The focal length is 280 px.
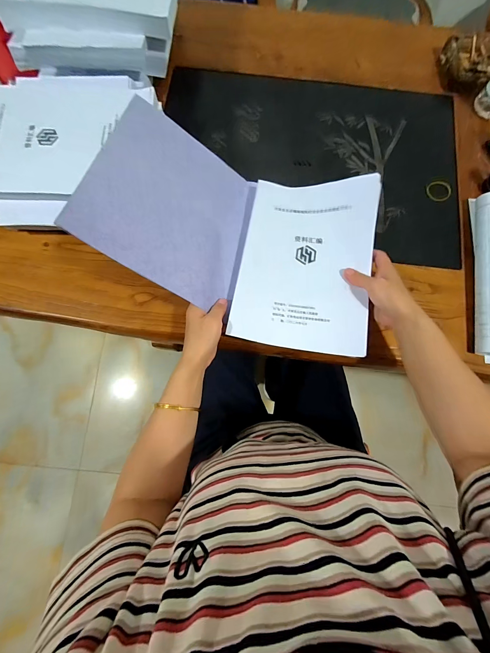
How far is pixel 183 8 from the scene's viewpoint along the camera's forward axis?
0.634 m

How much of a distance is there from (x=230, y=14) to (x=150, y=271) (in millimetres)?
669

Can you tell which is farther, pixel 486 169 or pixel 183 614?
pixel 486 169

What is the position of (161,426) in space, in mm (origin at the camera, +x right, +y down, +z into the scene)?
(-109, 131, 367)

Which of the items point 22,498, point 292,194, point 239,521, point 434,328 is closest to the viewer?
point 239,521

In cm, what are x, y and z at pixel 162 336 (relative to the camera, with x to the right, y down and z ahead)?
(-14.4, 1.8, 48.7)

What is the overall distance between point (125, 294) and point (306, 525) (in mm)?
430

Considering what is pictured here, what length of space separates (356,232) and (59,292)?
1.693 ft

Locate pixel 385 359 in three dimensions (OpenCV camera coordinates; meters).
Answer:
(0.233, 0.054, 0.466)

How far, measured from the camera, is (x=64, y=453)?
3.678ft

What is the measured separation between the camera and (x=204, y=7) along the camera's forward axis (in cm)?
62.4

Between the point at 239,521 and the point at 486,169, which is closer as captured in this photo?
the point at 239,521

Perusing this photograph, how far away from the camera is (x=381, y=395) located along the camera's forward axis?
1187 mm

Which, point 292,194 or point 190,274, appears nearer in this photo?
point 190,274

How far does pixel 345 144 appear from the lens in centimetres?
58.0

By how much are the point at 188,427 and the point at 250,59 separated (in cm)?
76.2

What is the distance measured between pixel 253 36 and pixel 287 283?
1.902ft

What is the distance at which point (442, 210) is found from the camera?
544 mm

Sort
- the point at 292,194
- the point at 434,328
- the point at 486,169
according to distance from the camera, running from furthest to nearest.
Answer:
the point at 486,169 > the point at 292,194 > the point at 434,328

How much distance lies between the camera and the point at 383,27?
24.65 inches

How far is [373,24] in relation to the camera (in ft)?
2.039

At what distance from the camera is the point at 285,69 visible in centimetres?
61.1

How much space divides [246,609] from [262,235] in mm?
459
